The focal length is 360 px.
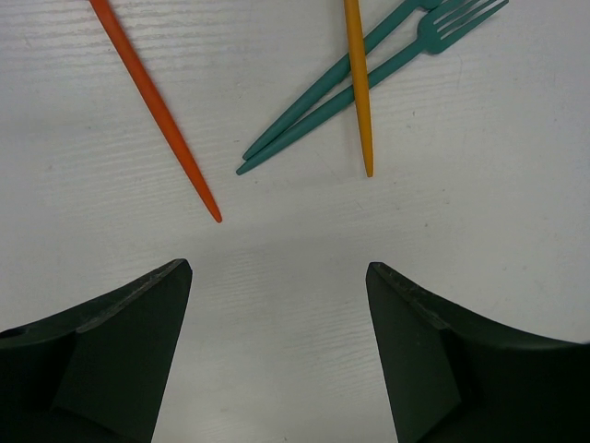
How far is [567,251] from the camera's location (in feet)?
0.885

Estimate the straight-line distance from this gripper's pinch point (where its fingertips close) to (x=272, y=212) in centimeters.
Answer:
7.8

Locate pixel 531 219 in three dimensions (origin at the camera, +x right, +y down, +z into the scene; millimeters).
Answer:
(173, -6, 256)

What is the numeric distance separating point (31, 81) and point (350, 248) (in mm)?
201

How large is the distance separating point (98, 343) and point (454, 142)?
0.739ft

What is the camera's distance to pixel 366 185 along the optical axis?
0.228 meters

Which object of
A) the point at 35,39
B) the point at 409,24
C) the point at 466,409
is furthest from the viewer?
the point at 409,24

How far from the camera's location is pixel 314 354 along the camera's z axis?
258 millimetres

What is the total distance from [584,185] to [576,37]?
10.0 cm

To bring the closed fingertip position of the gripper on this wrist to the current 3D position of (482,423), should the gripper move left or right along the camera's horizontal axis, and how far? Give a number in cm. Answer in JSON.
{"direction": "right", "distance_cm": 4.1}

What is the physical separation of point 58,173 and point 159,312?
0.128 meters

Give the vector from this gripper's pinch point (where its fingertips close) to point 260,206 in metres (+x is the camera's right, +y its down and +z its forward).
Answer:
(-0.013, -0.030, 0.071)

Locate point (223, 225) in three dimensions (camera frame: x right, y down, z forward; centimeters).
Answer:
(-4.1, -0.1, 22.0)

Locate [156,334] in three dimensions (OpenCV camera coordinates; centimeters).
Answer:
(-4.3, 3.4, 11.5)

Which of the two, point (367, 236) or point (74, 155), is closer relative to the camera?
point (74, 155)

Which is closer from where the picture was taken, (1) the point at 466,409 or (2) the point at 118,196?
(1) the point at 466,409

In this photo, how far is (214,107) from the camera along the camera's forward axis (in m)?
0.200

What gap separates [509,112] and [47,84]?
270mm

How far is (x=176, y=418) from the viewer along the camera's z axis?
9.97 inches

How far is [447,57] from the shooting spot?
0.214 meters

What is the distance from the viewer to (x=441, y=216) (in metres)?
0.243

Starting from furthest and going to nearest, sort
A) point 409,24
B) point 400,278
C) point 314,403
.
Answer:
point 314,403 → point 409,24 → point 400,278

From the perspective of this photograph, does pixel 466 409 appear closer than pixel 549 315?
Yes

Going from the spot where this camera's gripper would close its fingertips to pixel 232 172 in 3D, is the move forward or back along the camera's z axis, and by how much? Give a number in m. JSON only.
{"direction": "forward", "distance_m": 0.062}

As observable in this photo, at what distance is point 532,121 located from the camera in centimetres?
23.5

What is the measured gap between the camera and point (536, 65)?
0.737 feet

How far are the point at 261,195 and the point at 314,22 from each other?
0.100m
